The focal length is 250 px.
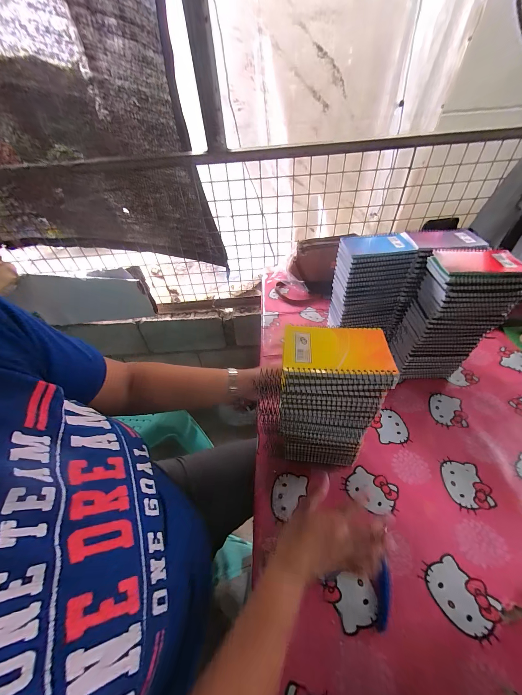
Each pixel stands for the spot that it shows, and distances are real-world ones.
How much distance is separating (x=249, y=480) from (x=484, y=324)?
57.4cm

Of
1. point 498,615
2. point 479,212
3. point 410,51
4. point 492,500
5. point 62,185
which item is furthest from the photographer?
point 410,51

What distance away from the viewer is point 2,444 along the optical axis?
18.7 cm

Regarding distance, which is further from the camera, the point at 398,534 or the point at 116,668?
the point at 398,534

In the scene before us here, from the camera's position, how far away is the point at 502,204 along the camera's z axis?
87.8cm

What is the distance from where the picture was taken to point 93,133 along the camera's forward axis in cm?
73.2

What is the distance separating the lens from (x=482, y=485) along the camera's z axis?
0.45 meters

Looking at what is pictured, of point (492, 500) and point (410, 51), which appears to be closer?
point (492, 500)

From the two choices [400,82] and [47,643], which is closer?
[47,643]

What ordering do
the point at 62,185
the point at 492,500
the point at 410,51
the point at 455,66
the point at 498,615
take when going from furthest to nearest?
the point at 455,66 > the point at 410,51 > the point at 62,185 > the point at 492,500 > the point at 498,615

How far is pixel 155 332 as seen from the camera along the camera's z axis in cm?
121.7

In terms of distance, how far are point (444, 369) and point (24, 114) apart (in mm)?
1296

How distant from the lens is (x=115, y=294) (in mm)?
1037

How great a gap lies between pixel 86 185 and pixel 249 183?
537 mm

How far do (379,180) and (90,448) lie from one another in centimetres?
107.1

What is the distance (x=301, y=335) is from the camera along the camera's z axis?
342mm

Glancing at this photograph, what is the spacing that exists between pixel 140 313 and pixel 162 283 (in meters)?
0.17

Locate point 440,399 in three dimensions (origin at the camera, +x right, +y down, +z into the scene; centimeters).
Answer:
(41.0, 11.9, 56.4)

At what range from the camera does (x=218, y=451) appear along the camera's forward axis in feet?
1.87

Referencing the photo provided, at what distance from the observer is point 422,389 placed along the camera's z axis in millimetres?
590

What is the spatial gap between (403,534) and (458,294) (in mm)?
418

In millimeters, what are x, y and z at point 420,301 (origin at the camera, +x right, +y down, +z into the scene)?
(340, -97, 526)

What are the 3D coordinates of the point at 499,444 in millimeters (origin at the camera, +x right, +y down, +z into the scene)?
(473, 194, 491)
